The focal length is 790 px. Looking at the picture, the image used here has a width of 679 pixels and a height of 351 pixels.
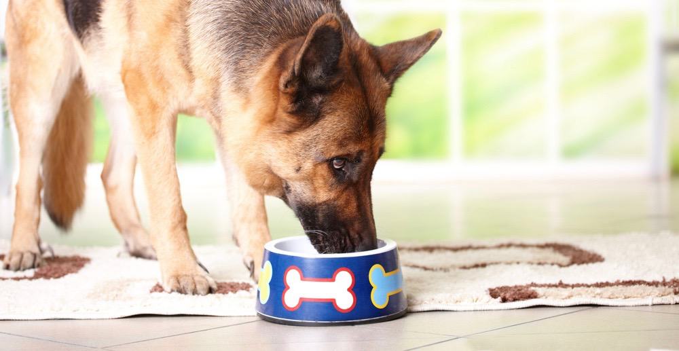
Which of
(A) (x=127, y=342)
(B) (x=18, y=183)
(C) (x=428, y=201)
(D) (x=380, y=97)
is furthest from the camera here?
(C) (x=428, y=201)

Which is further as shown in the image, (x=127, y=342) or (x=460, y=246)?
(x=460, y=246)

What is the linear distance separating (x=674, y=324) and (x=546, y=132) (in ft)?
25.8

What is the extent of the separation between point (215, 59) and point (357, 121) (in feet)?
1.97

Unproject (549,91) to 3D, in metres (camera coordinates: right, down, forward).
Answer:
(2.56, -1.03, 9.62)

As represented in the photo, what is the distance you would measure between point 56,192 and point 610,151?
7750 millimetres

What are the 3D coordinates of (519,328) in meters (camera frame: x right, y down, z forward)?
(0.44, 0.38, 1.94)

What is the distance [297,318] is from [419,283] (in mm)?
610

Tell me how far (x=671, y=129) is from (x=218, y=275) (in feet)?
27.9

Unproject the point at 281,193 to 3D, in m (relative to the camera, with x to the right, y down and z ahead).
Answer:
(-0.18, 0.06, 2.39)

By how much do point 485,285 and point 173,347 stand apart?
40.6 inches

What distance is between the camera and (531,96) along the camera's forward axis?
9.62 meters

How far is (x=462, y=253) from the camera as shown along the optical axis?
320cm

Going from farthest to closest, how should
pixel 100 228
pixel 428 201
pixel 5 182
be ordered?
pixel 5 182
pixel 428 201
pixel 100 228

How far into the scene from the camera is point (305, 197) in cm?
226

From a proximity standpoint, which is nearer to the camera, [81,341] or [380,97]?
[81,341]

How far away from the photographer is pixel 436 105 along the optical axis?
31.2 ft

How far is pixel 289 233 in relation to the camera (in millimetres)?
4355

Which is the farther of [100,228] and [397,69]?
[100,228]

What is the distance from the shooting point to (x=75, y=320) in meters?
2.13

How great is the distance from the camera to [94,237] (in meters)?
4.29

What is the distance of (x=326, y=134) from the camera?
2.18m

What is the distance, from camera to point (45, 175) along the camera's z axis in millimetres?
3412
